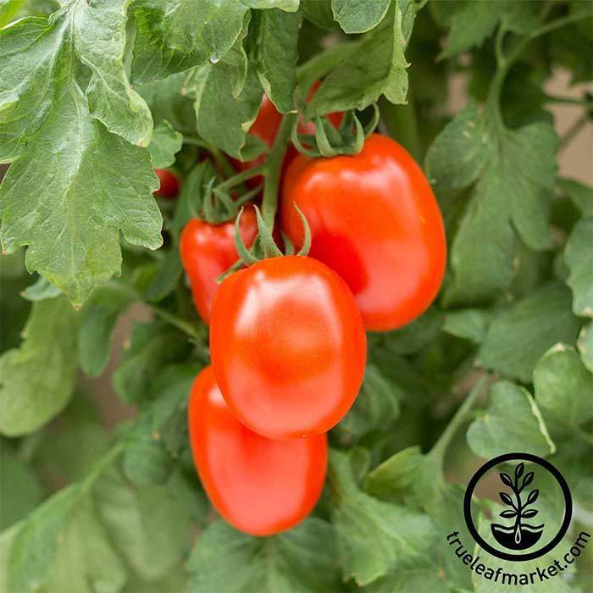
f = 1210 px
object width the green vine stem at <275, 169> (inches) = 0.2
straight-line distance the large green leaf at <494, 196> to the oval plum tomato at <372, 227> (inches) = 3.5
grip width for the oval plum tomato at <372, 227> (inches) = 2.4
spatial distance the tomato cluster at <302, 321> to the green vine stem at <275, 169> (inches) = 3.0
